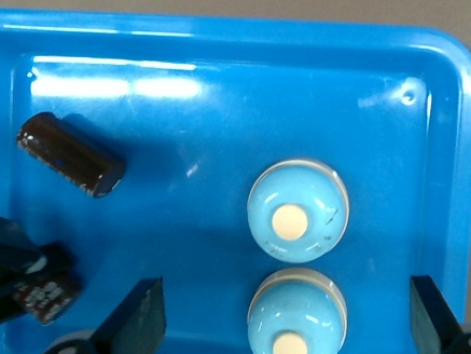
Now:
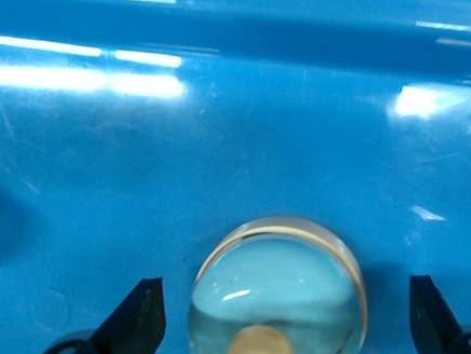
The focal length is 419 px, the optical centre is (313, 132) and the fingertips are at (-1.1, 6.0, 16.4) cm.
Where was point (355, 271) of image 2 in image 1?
[341, 183]
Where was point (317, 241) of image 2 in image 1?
[320, 168]
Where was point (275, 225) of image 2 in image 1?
[296, 159]
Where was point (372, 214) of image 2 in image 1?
[350, 152]
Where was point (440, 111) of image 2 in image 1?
[386, 92]
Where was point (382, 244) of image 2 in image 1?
[356, 170]
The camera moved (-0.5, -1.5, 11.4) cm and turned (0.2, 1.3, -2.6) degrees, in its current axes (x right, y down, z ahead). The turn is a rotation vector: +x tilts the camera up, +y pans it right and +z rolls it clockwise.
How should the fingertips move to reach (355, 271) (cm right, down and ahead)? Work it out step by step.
In image 1: (341, 183)
Lens distortion: small
With the camera's turn undone = (341, 183) rotated by (-0.2, -1.3, 2.6) degrees = (329, 185)
Disparity in y = 185 - 271 = -86 px
Pixels from centre = 185 - 132 = 53 px
Depth = (focal length * move down - pixels from centre * move ahead) / disparity = (419 * (-1.5) - 53 * 11.4) / (-86) = (-628.5 - 604.2) / (-86) = -1232.7 / (-86) = 14.3 cm
Right of the camera = (x - centre x) * depth / focal length = (355 - 313) * 14.3 / 419 = 1.4 cm
Down from the camera = (y - centre y) * depth / focal length = (271 - 132) * 14.3 / 419 = 4.7 cm
Offset = (right, down, depth) - fingertips = (1.4, 4.7, 14.3) - (-1.1, 6.0, 16.4) = (2.5, -1.3, -2.1) cm
Between the fingers? maybe
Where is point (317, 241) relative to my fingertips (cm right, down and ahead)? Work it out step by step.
In image 1: (320, 168)
Lens distortion: small
With the camera's turn undone = (320, 168) rotated by (-0.2, -1.3, 2.6) degrees = (309, 170)
Disparity in y = 170 - 241 = -71 px
Pixels from centre = 170 - 132 = 38 px
Depth = (focal length * move down - pixels from centre * move ahead) / disparity = (419 * (-1.5) - 38 * 11.4) / (-71) = (-628.5 - 433.2) / (-71) = -1061.7 / (-71) = 15.0 cm
Right of the camera = (x - centre x) * depth / focal length = (317 - 313) * 15.0 / 419 = 0.1 cm
Down from the camera = (y - centre y) * depth / focal length = (241 - 132) * 15.0 / 419 = 3.9 cm
Offset = (right, down, depth) - fingertips = (0.1, 3.9, 15.0) - (-1.1, 6.0, 16.4) = (1.2, -2.1, -1.4) cm
Between the fingers? no
